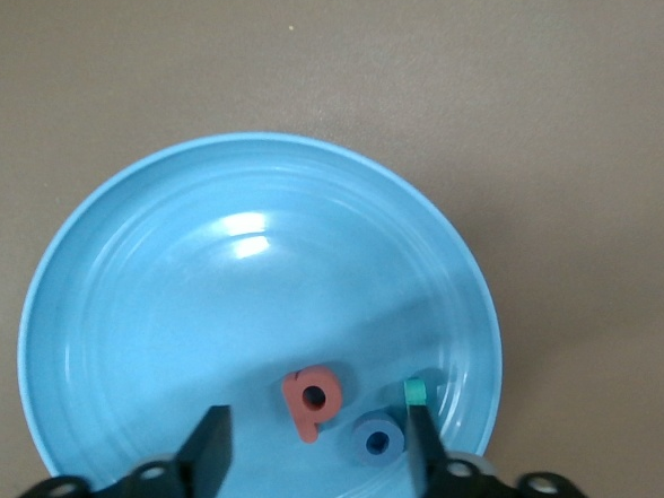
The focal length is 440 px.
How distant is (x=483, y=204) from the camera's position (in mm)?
197

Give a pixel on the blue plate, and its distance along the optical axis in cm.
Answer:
[119, 277], 19.3 cm

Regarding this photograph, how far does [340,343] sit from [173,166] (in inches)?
4.12

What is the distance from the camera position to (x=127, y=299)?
196 millimetres

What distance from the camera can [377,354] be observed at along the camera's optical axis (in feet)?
0.653

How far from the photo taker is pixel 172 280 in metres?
0.196

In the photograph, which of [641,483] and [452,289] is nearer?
[452,289]

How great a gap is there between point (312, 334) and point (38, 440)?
12.0 cm

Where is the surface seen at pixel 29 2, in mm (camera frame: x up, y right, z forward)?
(105, -128, 192)

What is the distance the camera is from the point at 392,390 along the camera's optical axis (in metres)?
0.200

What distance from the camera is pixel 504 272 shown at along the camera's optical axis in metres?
0.200

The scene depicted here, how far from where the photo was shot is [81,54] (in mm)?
194

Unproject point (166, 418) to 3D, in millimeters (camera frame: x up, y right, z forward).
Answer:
(-78, -76, 202)

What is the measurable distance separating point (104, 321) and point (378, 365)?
124 mm

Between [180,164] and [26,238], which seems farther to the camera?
[26,238]

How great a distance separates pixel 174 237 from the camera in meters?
0.193

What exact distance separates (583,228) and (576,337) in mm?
52

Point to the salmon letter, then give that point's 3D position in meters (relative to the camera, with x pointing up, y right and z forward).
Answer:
[312,400], at (-0.069, -0.009, 0.197)
